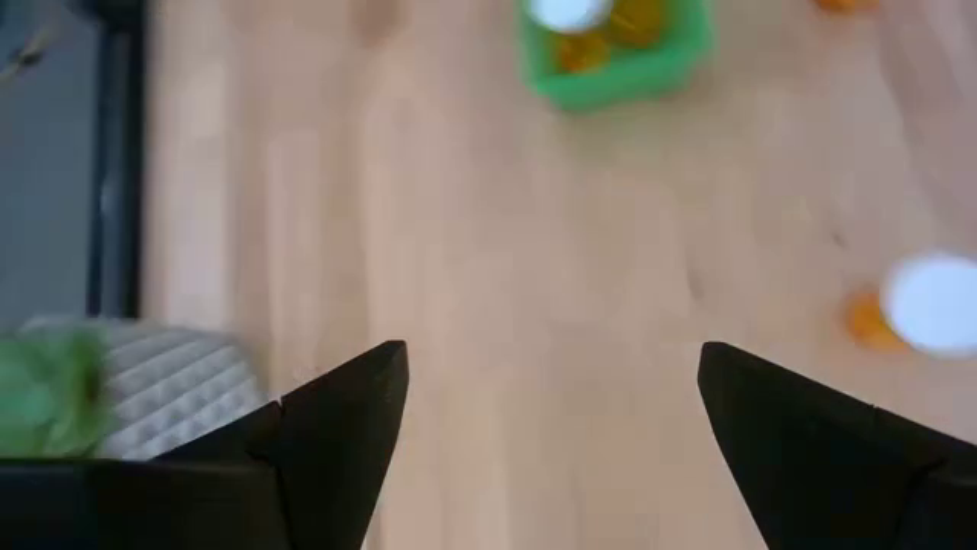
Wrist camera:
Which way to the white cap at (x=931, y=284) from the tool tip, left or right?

right

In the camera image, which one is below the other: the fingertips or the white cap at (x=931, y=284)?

the fingertips

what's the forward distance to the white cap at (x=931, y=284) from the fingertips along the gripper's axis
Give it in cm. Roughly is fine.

12

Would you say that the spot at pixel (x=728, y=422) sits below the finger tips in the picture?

yes

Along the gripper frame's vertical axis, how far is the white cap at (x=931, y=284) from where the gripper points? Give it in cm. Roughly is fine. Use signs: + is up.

-3

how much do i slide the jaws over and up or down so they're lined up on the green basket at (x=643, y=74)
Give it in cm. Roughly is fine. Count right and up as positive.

+8, +7

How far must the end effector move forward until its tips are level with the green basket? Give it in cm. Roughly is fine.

24

